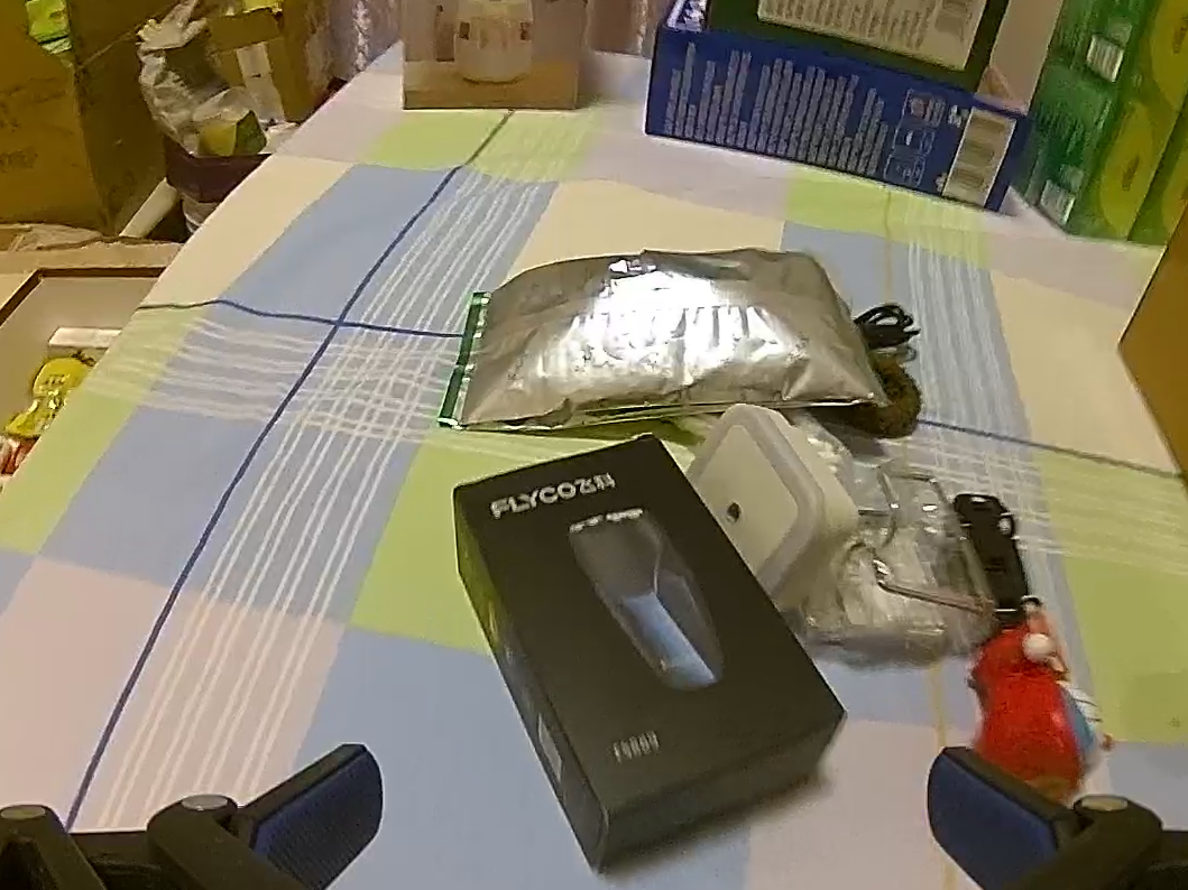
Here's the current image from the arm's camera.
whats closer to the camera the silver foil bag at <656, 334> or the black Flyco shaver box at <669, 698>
The black Flyco shaver box.
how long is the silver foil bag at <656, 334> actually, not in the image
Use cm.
18.0 cm.
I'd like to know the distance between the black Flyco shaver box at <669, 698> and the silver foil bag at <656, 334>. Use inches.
7.0 in.
